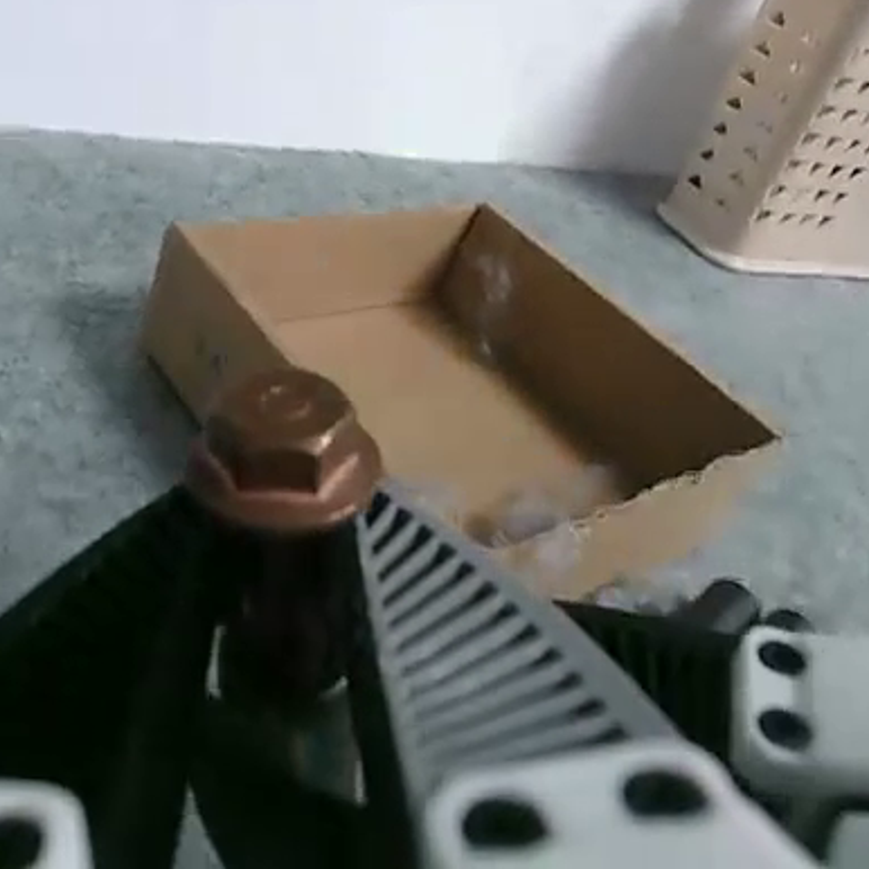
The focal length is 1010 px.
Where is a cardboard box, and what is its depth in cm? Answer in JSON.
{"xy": [505, 386], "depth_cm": 42.5}
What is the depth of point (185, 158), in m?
0.536
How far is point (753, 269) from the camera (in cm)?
62.4
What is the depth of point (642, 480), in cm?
38.0
